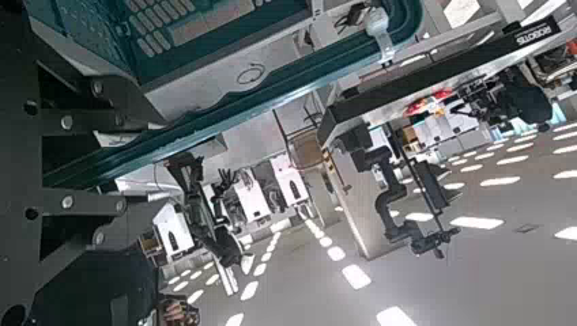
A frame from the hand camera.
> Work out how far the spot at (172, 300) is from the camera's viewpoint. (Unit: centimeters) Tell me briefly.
The distance between the lens and the spot at (172, 300) is 102.1 centimeters.
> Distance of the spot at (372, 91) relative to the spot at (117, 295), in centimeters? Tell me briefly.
The distance of the spot at (117, 295) from the spot at (372, 91) is about 128.5 centimeters.
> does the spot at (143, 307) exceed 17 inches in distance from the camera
Yes
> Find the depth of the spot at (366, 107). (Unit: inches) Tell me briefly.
From the viewpoint of this photo, the spot at (366, 107) is 55.5 inches away.
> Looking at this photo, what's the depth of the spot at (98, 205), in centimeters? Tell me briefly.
The camera sees the spot at (98, 205) at a depth of 9.6 centimeters.
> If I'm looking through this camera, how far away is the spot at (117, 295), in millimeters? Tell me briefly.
The z-distance from the camera to the spot at (117, 295) is 841 millimeters.
